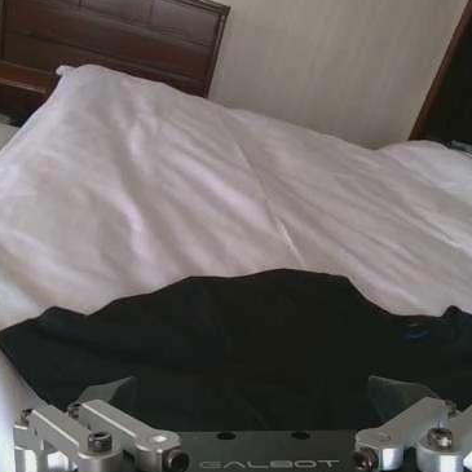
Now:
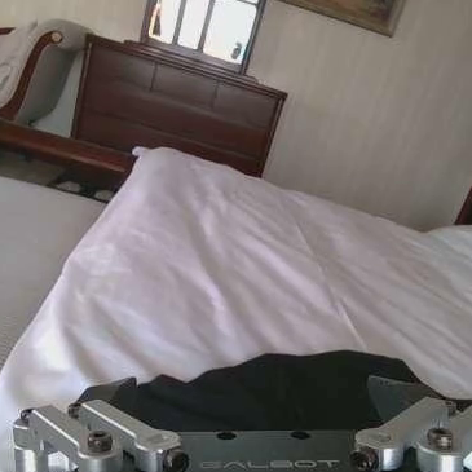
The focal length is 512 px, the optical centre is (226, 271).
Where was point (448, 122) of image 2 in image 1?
[398, 37]
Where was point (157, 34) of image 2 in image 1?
out of view
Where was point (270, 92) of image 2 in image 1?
[212, 6]
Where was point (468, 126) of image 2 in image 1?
[419, 40]
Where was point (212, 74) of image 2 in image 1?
out of view
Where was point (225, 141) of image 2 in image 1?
[166, 63]
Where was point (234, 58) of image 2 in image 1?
out of view
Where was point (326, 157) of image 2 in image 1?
[274, 78]
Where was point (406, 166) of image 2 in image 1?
[357, 85]
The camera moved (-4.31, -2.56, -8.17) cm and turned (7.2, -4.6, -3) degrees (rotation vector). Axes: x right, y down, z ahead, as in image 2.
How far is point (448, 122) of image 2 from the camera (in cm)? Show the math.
Match in image 1: (398, 37)
Lens distortion: small
Corrected for the turn = (398, 37) rotated by (-7.2, 4.6, 3) degrees = (446, 115)
Parallax in y = 115 − 122 = -7 px, too small to triangulate
Estimated depth ≈ 349.7 cm
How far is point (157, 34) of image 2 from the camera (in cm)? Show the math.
Match in image 1: out of view, so can't triangulate
Estimated depth ≈ 317.8 cm
